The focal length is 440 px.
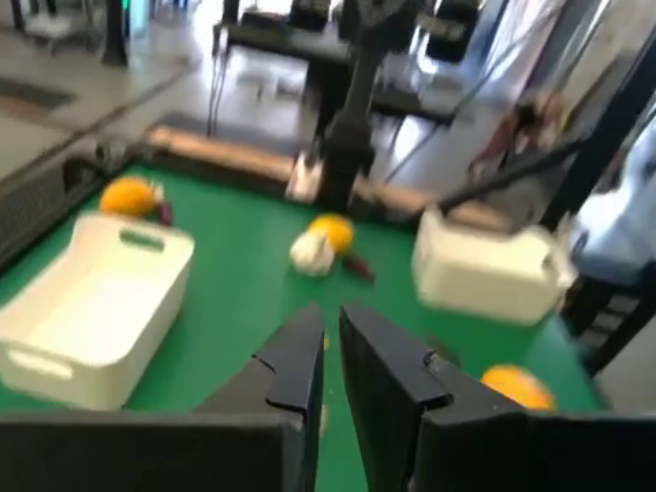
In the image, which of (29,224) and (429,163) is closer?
(29,224)

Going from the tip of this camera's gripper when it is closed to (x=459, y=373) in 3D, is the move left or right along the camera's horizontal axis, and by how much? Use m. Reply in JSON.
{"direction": "right", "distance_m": 0.020}

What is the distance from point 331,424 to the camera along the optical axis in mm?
435

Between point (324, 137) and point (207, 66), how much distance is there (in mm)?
3731

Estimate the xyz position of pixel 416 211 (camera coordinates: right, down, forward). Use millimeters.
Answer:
(152, -61, 793)

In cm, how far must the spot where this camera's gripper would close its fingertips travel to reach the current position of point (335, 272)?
52.6

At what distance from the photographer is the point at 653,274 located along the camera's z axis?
809 mm

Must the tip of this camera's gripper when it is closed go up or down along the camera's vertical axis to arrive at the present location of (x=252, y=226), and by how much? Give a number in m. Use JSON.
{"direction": "up", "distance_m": 0.051}

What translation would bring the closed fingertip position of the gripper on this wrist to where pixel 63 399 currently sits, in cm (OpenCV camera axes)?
(-23.4, 11.6, 25.9)

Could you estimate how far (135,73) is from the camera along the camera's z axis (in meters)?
3.444

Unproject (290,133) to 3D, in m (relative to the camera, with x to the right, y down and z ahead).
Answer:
(-0.265, -0.777, 3.056)

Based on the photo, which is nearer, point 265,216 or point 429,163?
point 265,216

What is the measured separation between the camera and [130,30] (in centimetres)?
373.0

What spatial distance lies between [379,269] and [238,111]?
281.6cm

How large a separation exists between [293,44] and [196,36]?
4173mm

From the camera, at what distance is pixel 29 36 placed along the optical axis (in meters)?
3.537

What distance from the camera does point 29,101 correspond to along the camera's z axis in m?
2.654

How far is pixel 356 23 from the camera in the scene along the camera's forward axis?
0.441m

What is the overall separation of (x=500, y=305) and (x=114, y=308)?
0.495 metres

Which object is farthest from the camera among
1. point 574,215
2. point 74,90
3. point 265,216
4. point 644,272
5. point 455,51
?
point 74,90

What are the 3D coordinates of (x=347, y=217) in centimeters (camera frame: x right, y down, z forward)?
(3.2, -4.8, 76.9)

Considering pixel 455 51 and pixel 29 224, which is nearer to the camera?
pixel 455 51

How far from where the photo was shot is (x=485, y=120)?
13.181ft

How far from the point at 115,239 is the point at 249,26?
0.923m

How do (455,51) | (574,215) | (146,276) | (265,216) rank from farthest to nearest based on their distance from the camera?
1. (574,215)
2. (265,216)
3. (146,276)
4. (455,51)

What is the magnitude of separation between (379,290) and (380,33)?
1.087 feet

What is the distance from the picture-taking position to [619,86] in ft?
2.186
